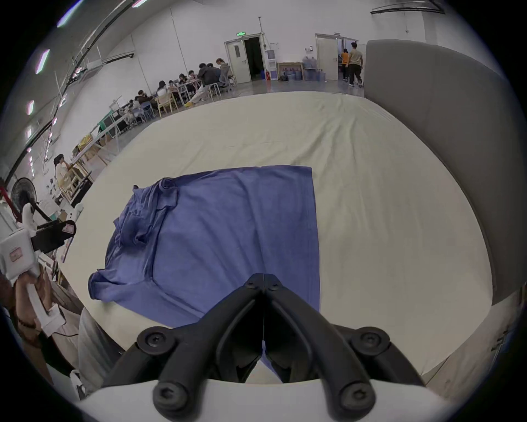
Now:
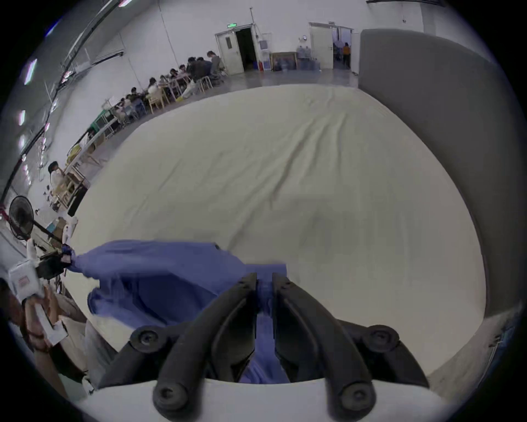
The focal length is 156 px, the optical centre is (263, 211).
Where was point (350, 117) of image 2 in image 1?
[359, 121]
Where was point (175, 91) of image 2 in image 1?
[183, 96]
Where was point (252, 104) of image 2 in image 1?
[266, 107]
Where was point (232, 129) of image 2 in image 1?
[248, 127]
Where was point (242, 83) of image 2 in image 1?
[250, 91]
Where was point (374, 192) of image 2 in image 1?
[388, 183]
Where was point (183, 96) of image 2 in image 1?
[192, 101]
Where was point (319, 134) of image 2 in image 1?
[333, 133]
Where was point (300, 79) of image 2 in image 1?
[306, 89]
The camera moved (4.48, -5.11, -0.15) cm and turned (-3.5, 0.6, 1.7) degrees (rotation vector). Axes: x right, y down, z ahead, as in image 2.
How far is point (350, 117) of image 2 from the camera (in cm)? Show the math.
Same point in image 1: (359, 121)
Lens distortion: too large to triangulate
Depth by eye ≈ 49.6 cm
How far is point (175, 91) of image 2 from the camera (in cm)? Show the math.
Same point in image 1: (183, 96)
Lens distortion: too large to triangulate
Depth by eye ≈ 367.8 cm
